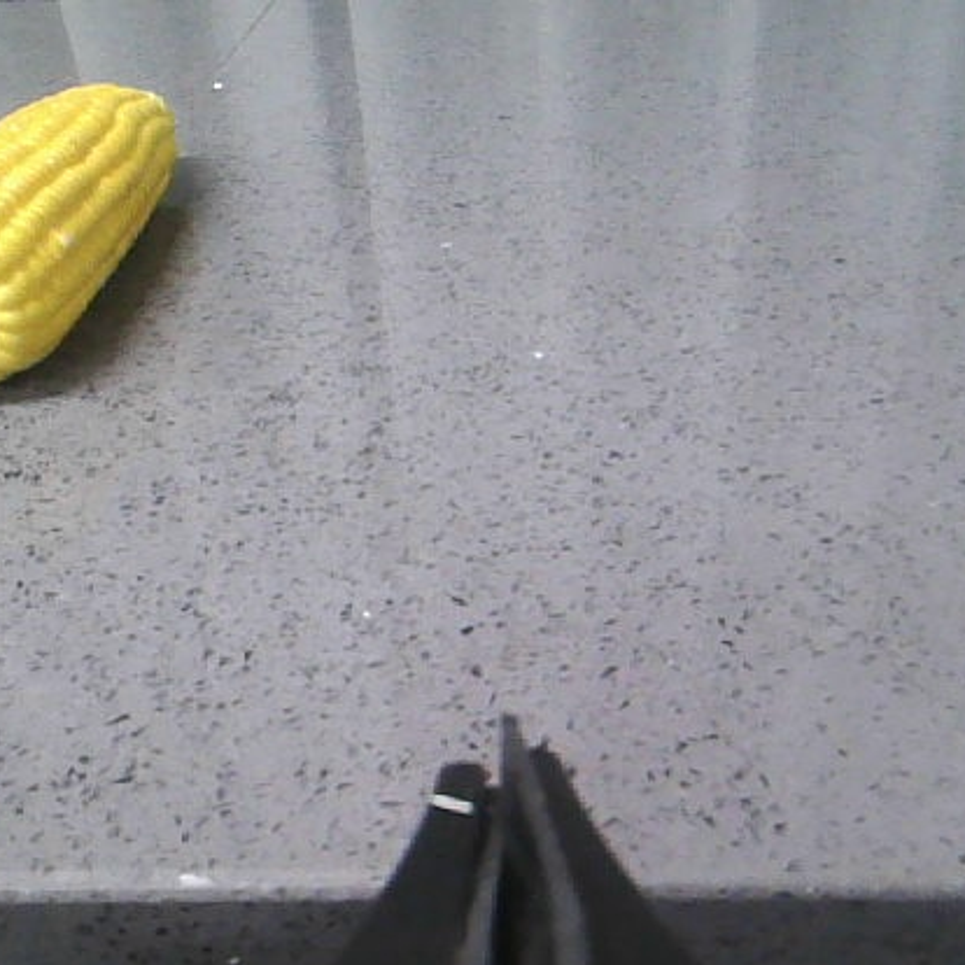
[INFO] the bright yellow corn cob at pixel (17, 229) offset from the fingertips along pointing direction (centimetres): 18.4
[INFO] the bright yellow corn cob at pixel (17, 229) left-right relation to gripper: left
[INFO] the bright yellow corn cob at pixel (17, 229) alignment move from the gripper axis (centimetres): left 11.6, up 4.2
